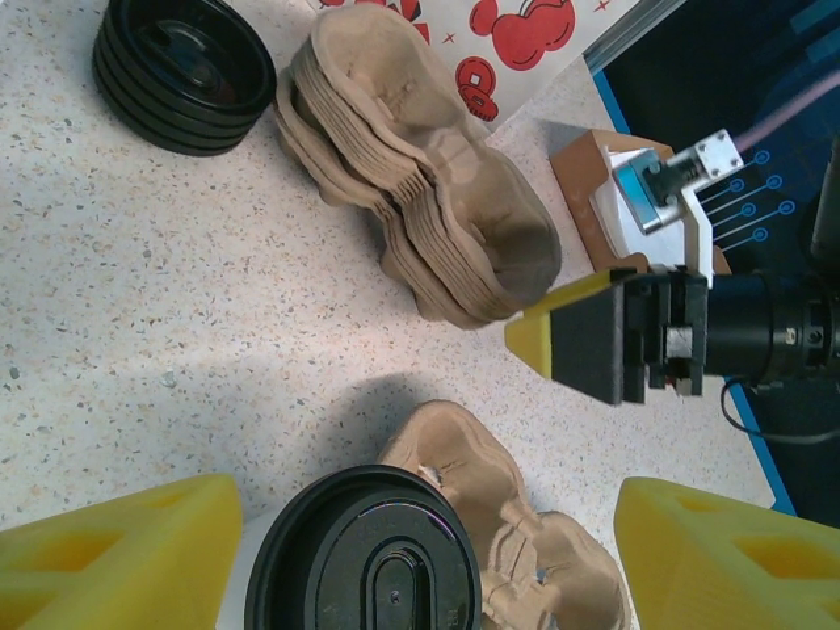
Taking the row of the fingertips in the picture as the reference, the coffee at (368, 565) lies below it.
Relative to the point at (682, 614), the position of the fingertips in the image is higher.
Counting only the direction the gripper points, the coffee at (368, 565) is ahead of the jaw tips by 4 cm.
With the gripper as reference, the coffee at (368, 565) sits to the left.
